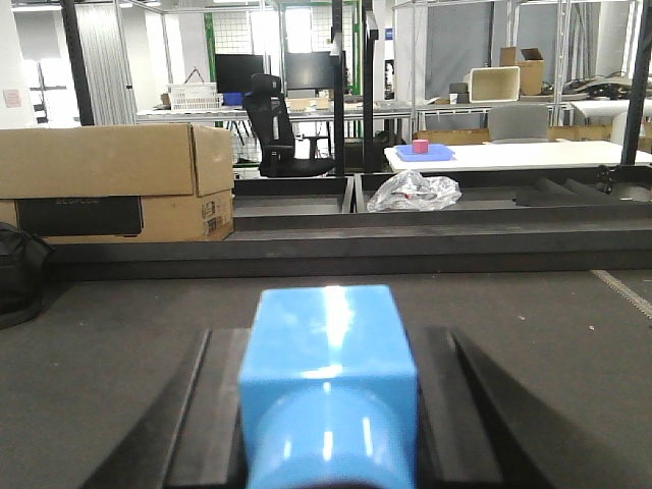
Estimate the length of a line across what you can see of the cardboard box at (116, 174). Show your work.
Actual span ~ 21.6 cm
Endpoints: (116, 126), (116, 241)
Span in the image = 241 - 126 = 115 px
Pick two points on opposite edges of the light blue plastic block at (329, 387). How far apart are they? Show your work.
Actual span ~ 2.7 cm
Endpoints: (239, 387), (416, 387)
Span in the image = 416 - 239 = 177 px
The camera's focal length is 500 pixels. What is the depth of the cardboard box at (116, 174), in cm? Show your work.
Distance from the camera = focal length * actual span / span in the image = 500 * 21.6 / 115 = 93.9 cm
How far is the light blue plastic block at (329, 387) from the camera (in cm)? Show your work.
Distance from the camera = focal length * actual span / span in the image = 500 * 2.7 / 177 = 7.6 cm
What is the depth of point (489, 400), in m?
0.082
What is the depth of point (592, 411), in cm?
57.6
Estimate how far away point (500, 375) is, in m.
0.091
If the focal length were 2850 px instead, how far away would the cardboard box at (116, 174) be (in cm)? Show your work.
Distance from the camera = focal length * actual span / span in the image = 2850 * 21.6 / 115 = 535.3 cm
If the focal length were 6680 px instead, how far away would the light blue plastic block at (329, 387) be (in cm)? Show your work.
Distance from the camera = focal length * actual span / span in the image = 6680 * 2.7 / 177 = 101.9 cm
